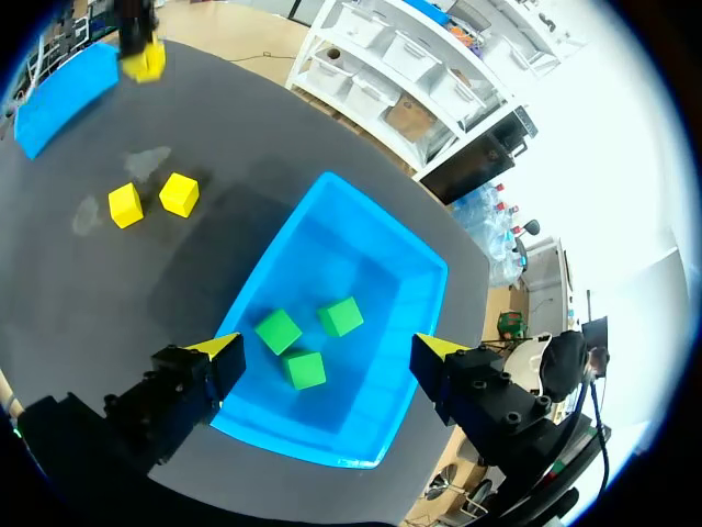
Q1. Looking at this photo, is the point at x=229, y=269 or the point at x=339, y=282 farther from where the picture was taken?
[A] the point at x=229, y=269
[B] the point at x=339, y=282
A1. B

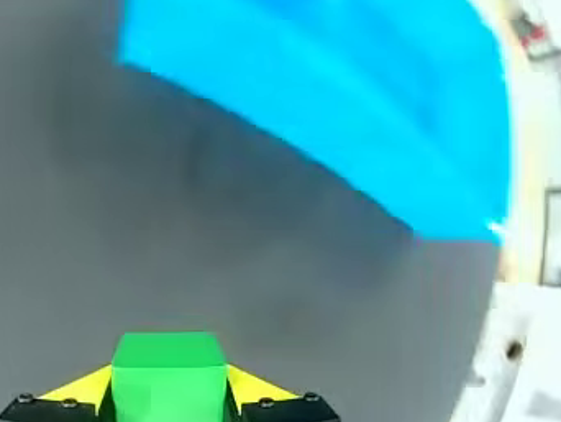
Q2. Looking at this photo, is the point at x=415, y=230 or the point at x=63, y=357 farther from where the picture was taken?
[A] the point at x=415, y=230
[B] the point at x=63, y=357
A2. A

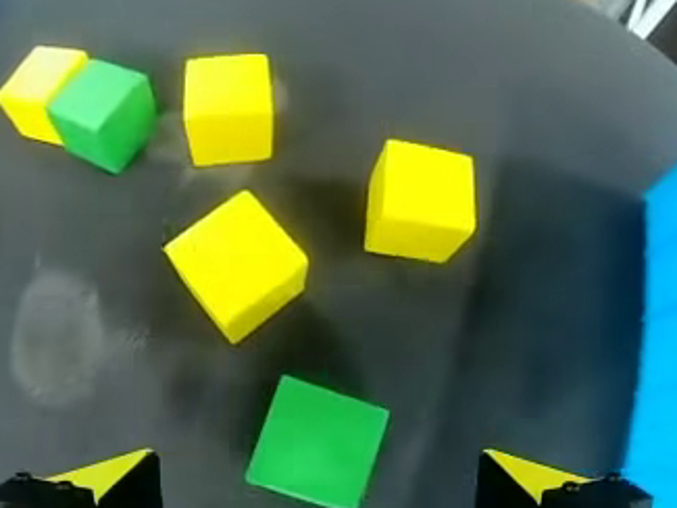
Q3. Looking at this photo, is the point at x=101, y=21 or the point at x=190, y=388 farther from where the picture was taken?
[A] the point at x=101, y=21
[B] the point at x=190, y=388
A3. A

